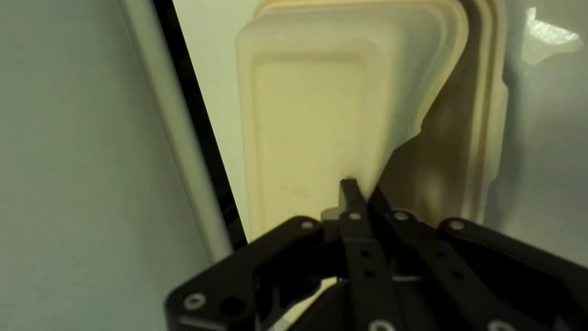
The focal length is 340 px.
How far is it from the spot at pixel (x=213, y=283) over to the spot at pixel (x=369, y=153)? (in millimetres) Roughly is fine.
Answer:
95 millimeters.
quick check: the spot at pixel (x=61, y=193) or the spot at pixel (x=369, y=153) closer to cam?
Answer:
The spot at pixel (x=369, y=153).
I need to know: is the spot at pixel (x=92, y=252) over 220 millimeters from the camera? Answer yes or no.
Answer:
Yes.
